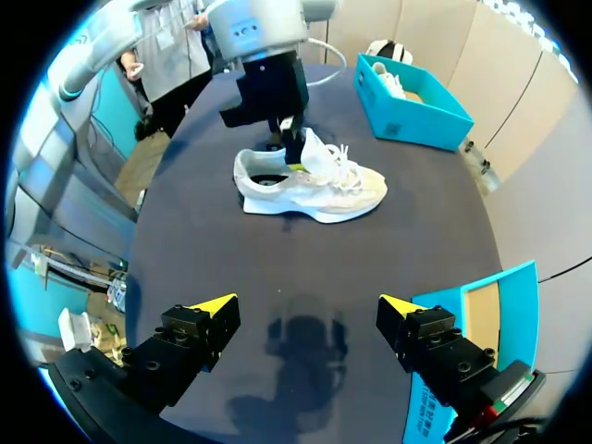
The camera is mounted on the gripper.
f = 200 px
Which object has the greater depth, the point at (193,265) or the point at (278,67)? Farther: the point at (193,265)
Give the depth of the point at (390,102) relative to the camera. The point at (390,102) sits about 0.357 m away.
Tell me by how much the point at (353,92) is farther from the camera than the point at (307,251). Roughly 0.219 m farther from the camera.
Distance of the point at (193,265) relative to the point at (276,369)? I'd say 0.252 m.
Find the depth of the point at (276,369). Approximately 0.268 m.
